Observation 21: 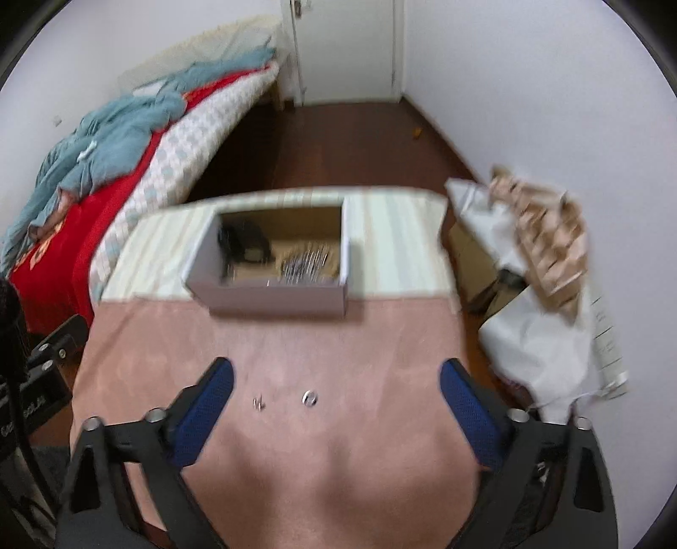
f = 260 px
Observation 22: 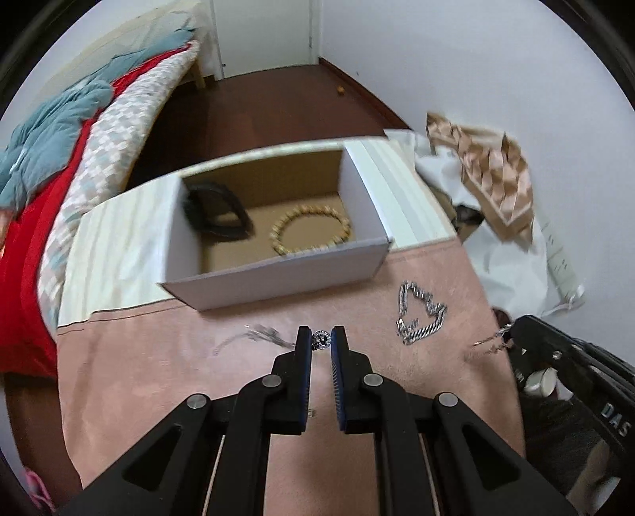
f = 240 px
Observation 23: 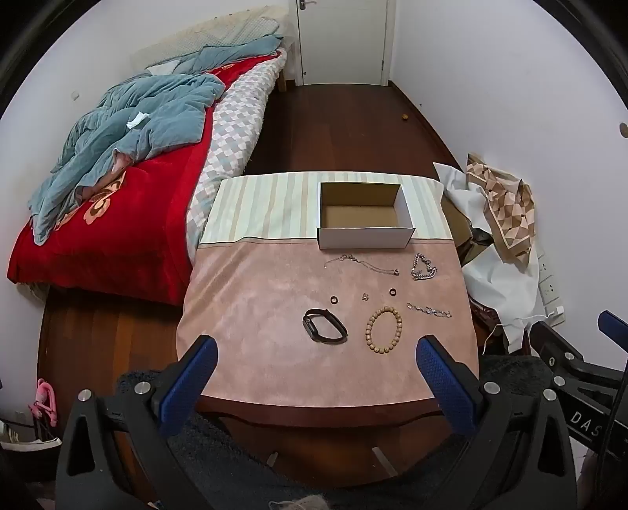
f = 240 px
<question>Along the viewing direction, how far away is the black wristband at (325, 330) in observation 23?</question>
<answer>approximately 16.0 inches</answer>
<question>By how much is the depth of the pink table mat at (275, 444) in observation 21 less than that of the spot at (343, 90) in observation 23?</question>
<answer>62.8 inches</answer>
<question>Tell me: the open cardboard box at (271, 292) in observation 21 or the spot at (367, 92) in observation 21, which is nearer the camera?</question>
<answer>the open cardboard box at (271, 292) in observation 21</answer>
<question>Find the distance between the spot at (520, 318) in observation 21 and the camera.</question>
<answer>approximately 22.5 inches</answer>
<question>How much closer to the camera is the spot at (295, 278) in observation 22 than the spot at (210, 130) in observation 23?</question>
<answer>18.4 inches</answer>
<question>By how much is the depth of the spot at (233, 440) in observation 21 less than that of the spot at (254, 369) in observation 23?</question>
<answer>5.8 inches</answer>
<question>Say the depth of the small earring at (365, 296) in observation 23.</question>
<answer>approximately 16.9 inches</answer>
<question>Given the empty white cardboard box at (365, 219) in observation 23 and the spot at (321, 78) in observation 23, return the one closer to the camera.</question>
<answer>the empty white cardboard box at (365, 219) in observation 23</answer>
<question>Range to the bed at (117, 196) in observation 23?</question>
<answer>approximately 21.0 inches</answer>
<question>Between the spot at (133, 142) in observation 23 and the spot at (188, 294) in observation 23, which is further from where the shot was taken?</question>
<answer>the spot at (133, 142) in observation 23</answer>
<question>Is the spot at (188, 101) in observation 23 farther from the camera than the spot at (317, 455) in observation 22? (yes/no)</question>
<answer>yes</answer>
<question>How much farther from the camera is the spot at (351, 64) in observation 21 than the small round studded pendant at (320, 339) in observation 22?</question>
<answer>56.3 inches</answer>
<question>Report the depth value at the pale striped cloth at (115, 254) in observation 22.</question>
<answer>approximately 9.5 inches</answer>
